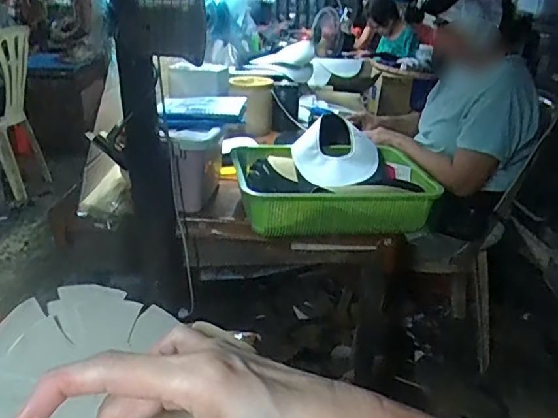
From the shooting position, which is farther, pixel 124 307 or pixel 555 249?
pixel 555 249

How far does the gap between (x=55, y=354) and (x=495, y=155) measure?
1103 mm

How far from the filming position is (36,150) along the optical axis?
2.668 metres

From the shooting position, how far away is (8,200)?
2387 mm

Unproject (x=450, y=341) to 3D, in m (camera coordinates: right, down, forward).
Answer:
(0.558, 0.430, 1.710)

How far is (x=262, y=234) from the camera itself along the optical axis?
1011mm

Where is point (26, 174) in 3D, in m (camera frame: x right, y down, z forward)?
(-1.269, -0.176, 2.643)

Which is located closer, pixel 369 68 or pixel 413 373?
pixel 413 373

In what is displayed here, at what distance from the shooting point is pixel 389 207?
3.174 feet

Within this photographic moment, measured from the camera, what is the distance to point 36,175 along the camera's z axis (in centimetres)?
266.3

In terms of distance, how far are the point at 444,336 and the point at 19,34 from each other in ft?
7.116

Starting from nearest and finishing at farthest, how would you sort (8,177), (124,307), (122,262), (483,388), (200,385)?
1. (200,385)
2. (124,307)
3. (122,262)
4. (483,388)
5. (8,177)

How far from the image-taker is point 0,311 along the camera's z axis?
6.051ft

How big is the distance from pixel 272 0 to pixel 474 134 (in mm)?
1911

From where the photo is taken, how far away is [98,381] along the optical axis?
0.713 feet

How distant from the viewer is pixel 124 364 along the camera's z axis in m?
0.220

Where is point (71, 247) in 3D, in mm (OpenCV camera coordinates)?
(-442, 81, 1120)

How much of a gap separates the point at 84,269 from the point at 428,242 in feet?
2.751

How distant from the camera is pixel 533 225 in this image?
1.731 metres

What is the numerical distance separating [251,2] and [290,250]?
196.6 centimetres

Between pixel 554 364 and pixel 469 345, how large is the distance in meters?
0.246

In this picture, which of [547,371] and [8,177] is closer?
[547,371]

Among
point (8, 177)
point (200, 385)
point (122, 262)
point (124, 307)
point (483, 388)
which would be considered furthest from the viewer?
point (8, 177)
